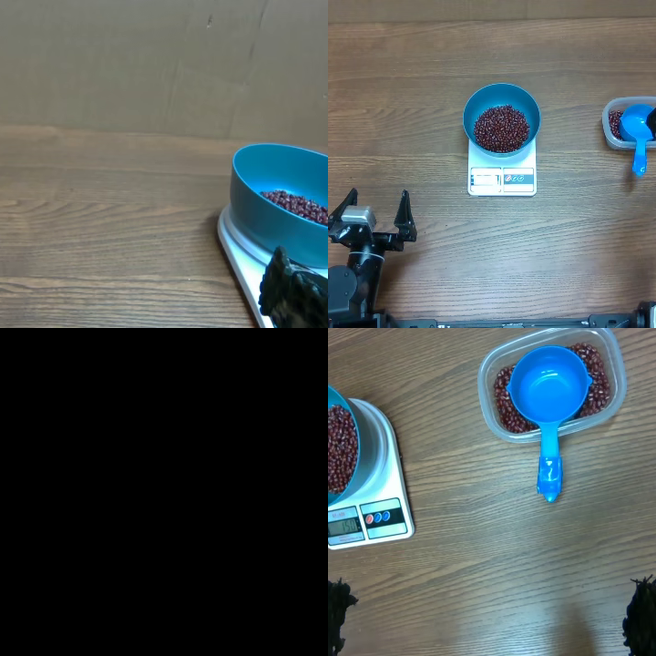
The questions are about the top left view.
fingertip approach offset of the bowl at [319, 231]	0.13m.
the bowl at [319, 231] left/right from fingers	Right 0.16m.
